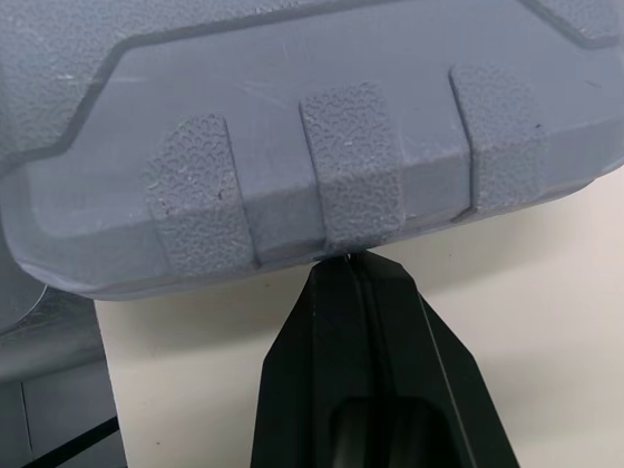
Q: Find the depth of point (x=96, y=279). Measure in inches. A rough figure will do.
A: 3
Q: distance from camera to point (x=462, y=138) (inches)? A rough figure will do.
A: 3
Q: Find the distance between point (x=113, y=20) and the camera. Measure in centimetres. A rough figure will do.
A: 7
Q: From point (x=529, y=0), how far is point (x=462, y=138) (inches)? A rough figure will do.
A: 1
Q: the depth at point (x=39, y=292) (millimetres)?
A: 196
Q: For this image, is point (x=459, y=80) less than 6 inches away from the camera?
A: Yes.
